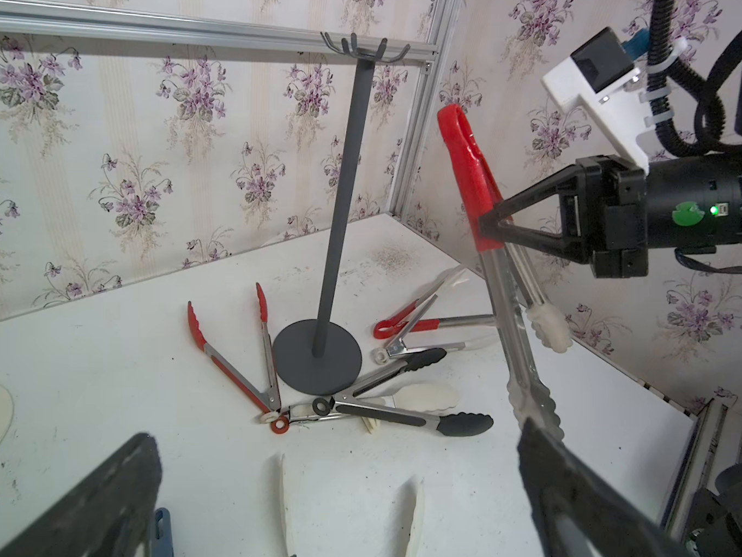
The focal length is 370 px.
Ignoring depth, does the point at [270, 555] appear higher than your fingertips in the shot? no
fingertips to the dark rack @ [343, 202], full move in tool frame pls right 0.003 m, then down 0.070 m, then forward 0.342 m
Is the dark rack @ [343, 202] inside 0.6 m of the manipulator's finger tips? yes
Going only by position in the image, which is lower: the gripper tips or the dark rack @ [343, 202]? the gripper tips
